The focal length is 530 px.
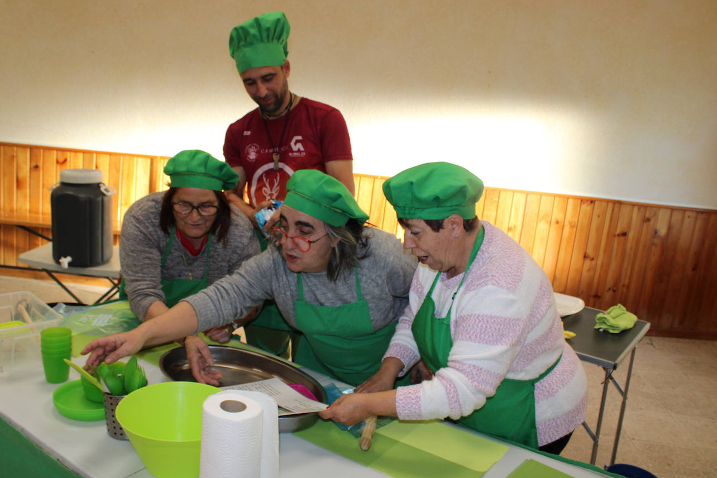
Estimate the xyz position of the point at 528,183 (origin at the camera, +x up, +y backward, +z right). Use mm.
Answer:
(490, -4692, 1511)

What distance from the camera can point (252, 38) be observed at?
7.33 ft

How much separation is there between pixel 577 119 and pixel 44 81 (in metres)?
4.76

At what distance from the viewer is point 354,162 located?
16.0 feet

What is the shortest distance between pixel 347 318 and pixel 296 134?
3.33ft

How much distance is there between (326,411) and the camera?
4.57ft

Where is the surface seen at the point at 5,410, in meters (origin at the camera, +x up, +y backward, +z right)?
(-0.46, -1.40, -0.95)

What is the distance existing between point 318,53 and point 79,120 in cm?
228

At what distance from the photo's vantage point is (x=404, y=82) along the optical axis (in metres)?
4.61

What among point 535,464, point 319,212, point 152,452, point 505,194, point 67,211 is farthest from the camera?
point 505,194

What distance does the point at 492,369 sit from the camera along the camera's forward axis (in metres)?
1.29

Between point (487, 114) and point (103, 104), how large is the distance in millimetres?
3460

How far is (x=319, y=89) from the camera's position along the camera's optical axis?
470cm

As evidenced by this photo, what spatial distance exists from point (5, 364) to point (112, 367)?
42 cm

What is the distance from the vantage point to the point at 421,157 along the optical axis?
475 centimetres

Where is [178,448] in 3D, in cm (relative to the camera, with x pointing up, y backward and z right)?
(-45, -113, -39)

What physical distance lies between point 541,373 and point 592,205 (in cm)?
354

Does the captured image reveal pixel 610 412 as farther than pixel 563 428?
Yes

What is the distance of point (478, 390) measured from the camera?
1297 mm

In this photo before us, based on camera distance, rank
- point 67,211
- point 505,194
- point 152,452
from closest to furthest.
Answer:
point 152,452 → point 67,211 → point 505,194

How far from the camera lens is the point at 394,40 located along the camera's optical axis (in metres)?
4.55

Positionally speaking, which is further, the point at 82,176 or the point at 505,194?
the point at 505,194
